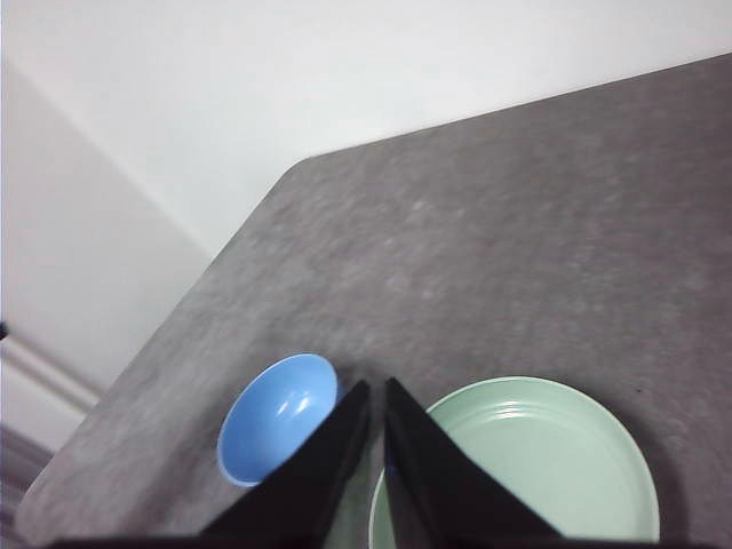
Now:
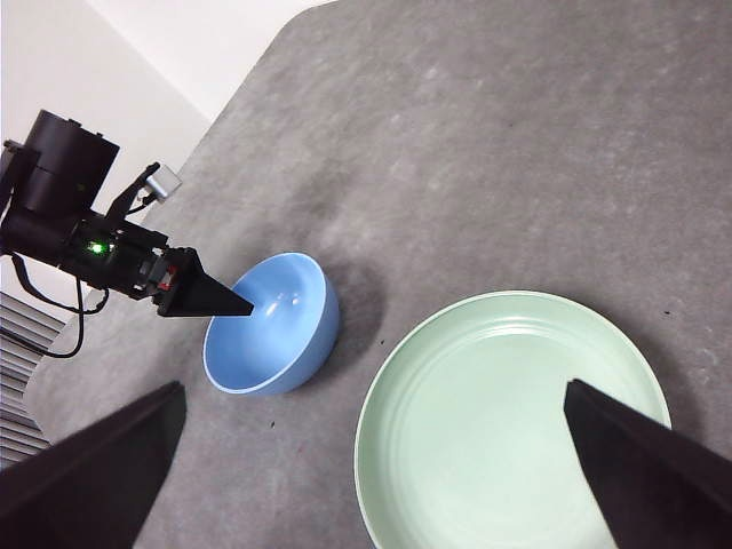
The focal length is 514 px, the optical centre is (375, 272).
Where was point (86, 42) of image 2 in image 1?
[100, 184]
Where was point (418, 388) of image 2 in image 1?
hidden
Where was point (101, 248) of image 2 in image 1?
moved
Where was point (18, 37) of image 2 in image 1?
[38, 178]
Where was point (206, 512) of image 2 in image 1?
out of view
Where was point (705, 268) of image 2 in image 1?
[664, 351]
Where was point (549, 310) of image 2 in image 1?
[538, 392]
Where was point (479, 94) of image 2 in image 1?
[461, 220]
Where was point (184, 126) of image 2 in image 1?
[183, 257]
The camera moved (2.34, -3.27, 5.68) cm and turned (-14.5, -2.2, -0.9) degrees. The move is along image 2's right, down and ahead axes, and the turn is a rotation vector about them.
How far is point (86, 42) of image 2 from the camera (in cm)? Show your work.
Same point in image 1: (100, 184)
Lens distortion: small
Corrected for the turn = (100, 184) rotated by (14.5, 2.2, 0.9) degrees = (107, 40)
Disparity in x = 107 - 86 = 21 px
Pixels from centre = 107 - 375 = -268 px
Depth = (focal length × move right - pixels from centre × move ahead) / disparity = (514 × 2.34 - (-268) × 5.68) / 21 = (1202.76 - (-1522.24)) / 21 = 2725 / 21 = 129.8 cm
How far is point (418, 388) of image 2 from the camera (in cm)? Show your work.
Same point in image 1: hidden, so can't triangulate
Depth by eye ≈ 38.0 cm
